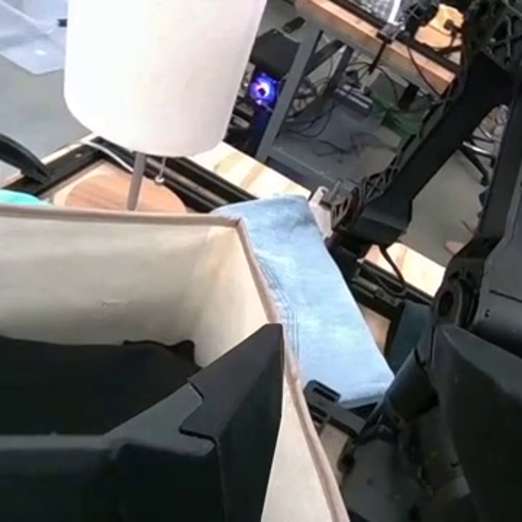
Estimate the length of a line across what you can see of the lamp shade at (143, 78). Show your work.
Real size ≈ 15.6 cm
Edges: (65, 78), (241, 78)
Apparent size = 241 − 65 = 176 px
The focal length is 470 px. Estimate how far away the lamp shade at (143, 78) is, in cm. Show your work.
Distance = focal length × real size / apparent size = 470 × 15.6 / 176 = 41.7 cm
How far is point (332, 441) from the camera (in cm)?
42.1
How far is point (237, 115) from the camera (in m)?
2.166
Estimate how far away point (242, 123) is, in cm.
217.0
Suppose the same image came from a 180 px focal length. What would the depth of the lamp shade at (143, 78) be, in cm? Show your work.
Distance = focal length × real size / apparent size = 180 × 15.6 / 176 = 16.0 cm
